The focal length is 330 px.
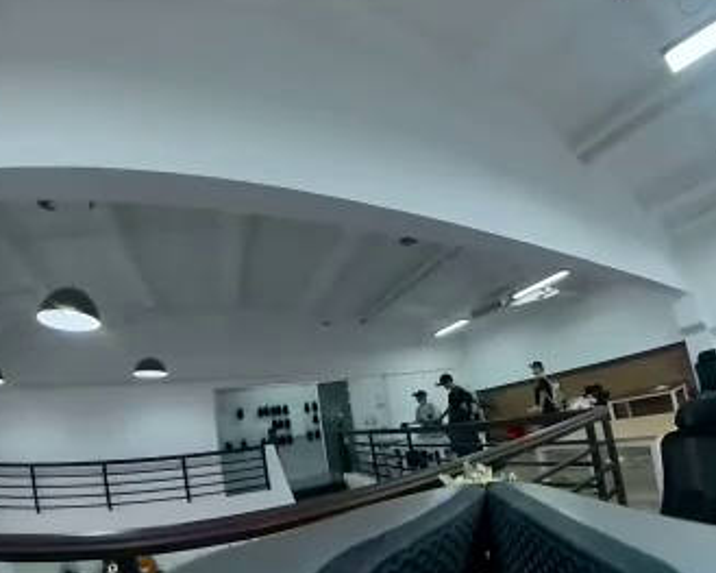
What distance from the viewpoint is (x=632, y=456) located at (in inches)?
110.32

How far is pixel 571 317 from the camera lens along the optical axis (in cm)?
545.1

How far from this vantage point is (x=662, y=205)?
3309 mm

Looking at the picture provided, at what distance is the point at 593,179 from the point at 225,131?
11.368 ft

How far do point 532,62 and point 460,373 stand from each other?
6.778 metres

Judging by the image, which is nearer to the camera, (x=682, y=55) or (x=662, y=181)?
(x=682, y=55)

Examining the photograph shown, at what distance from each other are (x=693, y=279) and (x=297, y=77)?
587.2cm

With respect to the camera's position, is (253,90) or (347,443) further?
(347,443)

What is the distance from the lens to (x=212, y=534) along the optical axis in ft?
2.965

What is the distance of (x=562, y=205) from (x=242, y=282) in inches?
191.09

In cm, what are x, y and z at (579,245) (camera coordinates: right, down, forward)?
(177.4, -39.5, 229.0)

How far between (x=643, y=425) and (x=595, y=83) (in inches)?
123.50

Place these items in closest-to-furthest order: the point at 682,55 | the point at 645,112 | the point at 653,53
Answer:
the point at 682,55 → the point at 653,53 → the point at 645,112

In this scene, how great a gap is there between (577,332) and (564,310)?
1.723 ft

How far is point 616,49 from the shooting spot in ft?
6.314

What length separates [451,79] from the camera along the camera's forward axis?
2.373 m

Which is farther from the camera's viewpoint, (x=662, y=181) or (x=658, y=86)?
(x=662, y=181)

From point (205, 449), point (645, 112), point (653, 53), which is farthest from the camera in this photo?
point (205, 449)

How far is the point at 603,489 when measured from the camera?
1647 mm

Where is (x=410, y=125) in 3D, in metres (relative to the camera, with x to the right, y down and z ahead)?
(0.268, -0.984, 1.941)

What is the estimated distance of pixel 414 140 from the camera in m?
1.900

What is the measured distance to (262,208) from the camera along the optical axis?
154.5 centimetres

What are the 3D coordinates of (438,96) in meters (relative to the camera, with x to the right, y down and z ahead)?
(0.489, -1.364, 2.190)
